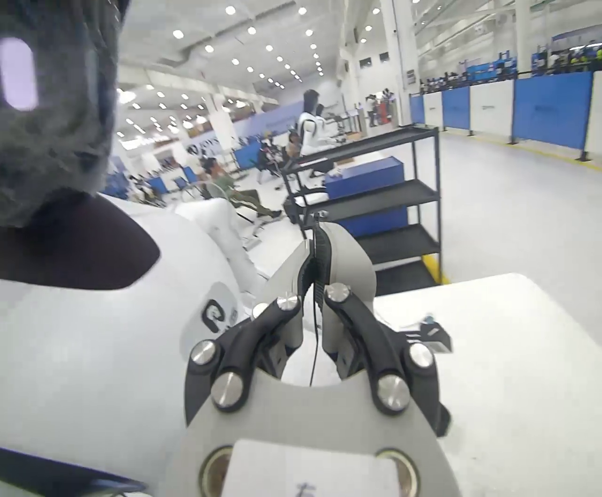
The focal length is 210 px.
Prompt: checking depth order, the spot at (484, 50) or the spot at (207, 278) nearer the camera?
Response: The spot at (207, 278)

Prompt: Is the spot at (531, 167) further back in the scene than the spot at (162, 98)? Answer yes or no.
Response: No

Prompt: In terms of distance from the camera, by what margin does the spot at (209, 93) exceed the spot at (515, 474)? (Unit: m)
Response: 4.26 meters

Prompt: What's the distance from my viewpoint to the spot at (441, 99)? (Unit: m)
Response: 4.81 meters

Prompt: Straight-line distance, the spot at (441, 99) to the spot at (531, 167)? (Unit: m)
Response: 2.90 meters

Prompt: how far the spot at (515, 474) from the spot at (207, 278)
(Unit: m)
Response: 0.64 meters

